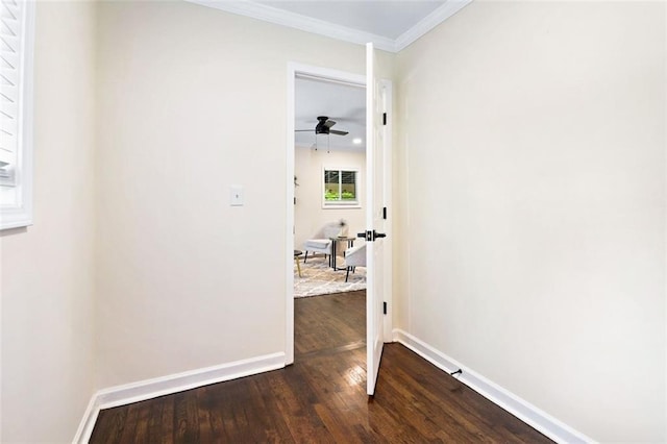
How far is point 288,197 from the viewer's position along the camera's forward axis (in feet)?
7.41

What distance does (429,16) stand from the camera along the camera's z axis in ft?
7.35

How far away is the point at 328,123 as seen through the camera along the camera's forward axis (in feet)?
15.8

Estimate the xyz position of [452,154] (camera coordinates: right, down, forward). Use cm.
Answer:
(80, -45, 215)

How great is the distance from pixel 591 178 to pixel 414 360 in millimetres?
1620

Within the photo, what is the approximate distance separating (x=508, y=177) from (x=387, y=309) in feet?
4.62

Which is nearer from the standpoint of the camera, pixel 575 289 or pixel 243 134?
pixel 575 289

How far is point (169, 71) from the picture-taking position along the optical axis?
6.34 ft

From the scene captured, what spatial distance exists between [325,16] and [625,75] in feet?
5.79

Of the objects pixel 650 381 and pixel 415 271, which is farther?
pixel 415 271

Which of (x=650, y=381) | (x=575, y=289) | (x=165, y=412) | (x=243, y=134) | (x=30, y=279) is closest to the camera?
(x=30, y=279)

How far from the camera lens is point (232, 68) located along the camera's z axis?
2.09 metres

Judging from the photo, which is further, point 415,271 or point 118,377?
point 415,271

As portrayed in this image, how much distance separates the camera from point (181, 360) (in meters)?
1.99

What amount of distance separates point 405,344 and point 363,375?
600 mm

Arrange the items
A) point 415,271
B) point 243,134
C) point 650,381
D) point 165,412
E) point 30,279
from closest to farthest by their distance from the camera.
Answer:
point 30,279 < point 650,381 < point 165,412 < point 243,134 < point 415,271

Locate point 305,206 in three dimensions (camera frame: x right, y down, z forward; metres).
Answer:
(-0.62, -0.34, 7.19)

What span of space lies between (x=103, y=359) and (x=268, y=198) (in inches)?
52.1

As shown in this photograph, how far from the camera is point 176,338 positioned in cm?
198

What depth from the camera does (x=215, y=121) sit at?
2.05 m

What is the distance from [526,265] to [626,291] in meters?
0.43

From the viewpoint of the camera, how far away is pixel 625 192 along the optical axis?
51.3 inches

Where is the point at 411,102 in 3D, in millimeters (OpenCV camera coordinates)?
(612, -941, 2533)
